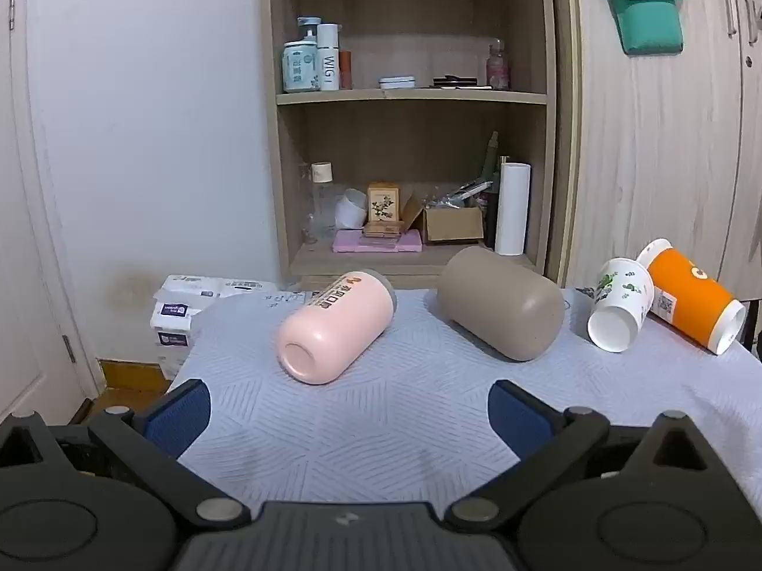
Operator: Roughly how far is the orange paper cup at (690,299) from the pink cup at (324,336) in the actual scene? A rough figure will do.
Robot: ~378 mm.
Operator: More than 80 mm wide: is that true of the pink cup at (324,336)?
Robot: Nope.
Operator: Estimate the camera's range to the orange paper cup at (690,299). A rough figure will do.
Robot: ~350 mm.
